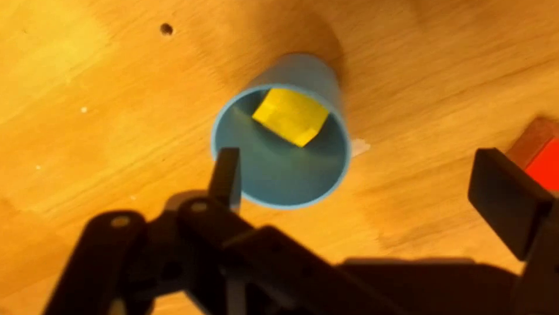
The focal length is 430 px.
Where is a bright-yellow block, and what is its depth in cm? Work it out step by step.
Position in the image: (292, 117)
Opposite edges: (265, 97), (318, 131)
Apparent size = √((318 - 265)² + (131 - 97)²) = 63 px
True size ≈ 3.8 cm
Distance = focal length · true size / apparent size = 430 · 3.8 / 63 = 25.9 cm
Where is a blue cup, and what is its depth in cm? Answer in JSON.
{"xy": [287, 178], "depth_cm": 24.6}
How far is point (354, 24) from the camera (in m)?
0.274
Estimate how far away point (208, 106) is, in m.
0.322
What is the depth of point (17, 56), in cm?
33.2
